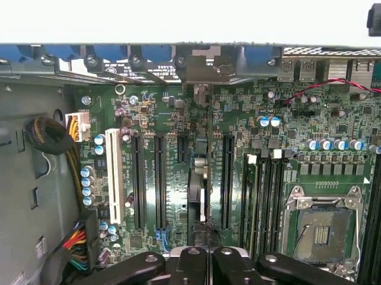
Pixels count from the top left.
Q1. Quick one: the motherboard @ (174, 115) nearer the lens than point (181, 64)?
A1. no

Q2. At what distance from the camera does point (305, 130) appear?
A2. 9.1 inches

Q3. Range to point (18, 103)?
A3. 6.5 inches

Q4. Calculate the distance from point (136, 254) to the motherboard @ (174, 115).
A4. 5.6 inches

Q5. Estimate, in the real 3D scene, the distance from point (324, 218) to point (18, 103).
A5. 10.7 inches

